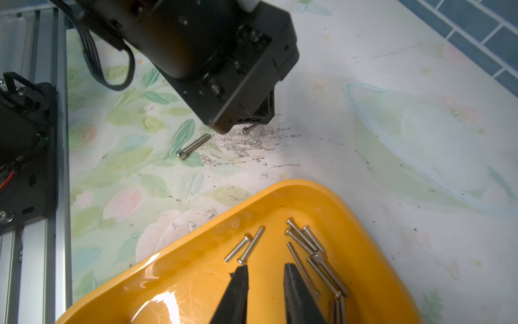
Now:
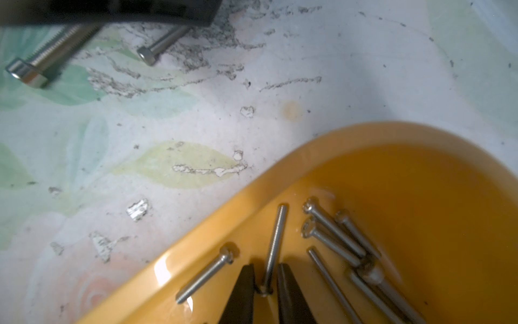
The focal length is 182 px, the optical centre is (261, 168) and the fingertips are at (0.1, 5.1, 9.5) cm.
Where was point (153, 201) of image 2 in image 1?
[217, 210]
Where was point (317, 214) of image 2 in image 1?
[292, 225]
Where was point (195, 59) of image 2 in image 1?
[244, 152]
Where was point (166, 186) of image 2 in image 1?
[224, 205]
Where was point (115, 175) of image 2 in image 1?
[203, 197]
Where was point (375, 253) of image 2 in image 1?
[321, 249]
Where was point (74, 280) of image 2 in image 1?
[177, 240]
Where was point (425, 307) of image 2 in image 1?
[350, 285]
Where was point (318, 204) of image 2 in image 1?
[293, 220]
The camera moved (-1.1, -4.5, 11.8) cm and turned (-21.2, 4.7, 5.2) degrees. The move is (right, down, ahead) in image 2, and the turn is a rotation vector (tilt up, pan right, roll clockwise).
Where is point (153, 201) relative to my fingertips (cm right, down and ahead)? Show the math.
In image 1: (217, 210)
Lens distortion: small
With the camera's turn undone = (217, 210) rotated by (21.2, -4.7, -5.2) degrees = (203, 147)
Disparity in y = 147 - 201 = -54 px
Pixels from centre = 147 - 168 = -21 px
Depth = (focal length * move down - pixels from centre * move ahead) / disparity = (182 * (-4.5) - (-21) * 11.8) / (-54) = (-819 - (-247.8)) / (-54) = -571.2 / (-54) = 10.6 cm
Right of the camera = (x - centre x) * depth / focal length = (153 - 261) * 10.6 / 182 = -6.3 cm
Down from the camera = (y - centre y) * depth / focal length = (201 - 168) * 10.6 / 182 = 1.9 cm
Offset = (right, down, depth) - fingertips = (-6.3, 1.9, 10.6) - (0.1, 5.1, 9.5) = (-6.4, -3.2, 1.1) cm
Between the fingers? no
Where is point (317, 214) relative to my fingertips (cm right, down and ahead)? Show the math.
In image 1: (292, 225)
Lens distortion: small, but non-square pixels can throw off triangulation
Estimated depth: about 10.0 cm
Right of the camera = (x - centre x) * depth / focal length = (317 - 261) * 10.0 / 182 = 3.1 cm
Down from the camera = (y - centre y) * depth / focal length = (214 - 168) * 10.0 / 182 = 2.5 cm
Offset = (right, down, depth) - fingertips = (3.1, 2.5, 10.0) - (0.1, 5.1, 9.5) = (3.0, -2.6, 0.5) cm
Between the fingers? no
